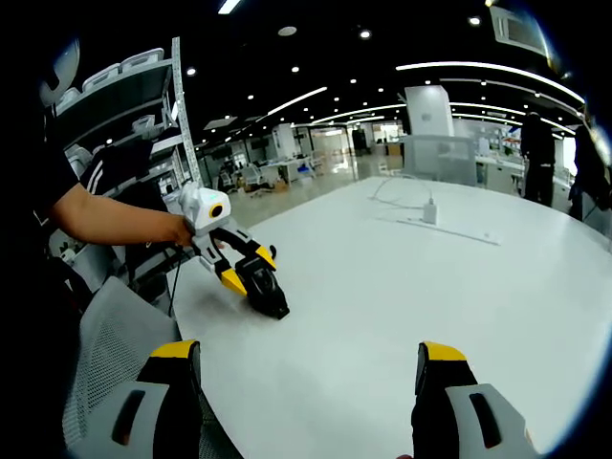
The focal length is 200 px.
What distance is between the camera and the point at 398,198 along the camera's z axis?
0.696 meters

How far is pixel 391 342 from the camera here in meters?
0.217

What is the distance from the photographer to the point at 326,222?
0.603 meters

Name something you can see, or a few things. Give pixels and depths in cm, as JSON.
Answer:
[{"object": "tape measure", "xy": [267, 287], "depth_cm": 29.3}]

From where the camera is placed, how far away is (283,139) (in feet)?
15.564

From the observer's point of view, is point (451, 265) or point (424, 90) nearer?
point (451, 265)

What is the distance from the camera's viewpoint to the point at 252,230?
0.663 meters

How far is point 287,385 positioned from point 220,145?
5.648 meters

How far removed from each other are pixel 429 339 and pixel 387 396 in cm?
9.2

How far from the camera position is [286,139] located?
15.558 feet

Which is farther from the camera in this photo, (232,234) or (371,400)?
(232,234)

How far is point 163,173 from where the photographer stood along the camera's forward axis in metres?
1.637

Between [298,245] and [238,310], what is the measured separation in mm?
233

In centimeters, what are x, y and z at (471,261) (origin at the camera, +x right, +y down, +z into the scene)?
(32.4, 3.4, 30.5)

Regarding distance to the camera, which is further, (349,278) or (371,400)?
(349,278)

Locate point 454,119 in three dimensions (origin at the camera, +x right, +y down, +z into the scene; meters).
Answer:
(4.010, -3.441, 3.650)

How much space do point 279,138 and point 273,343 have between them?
5388 millimetres

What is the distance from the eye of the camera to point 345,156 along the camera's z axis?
180.24 inches
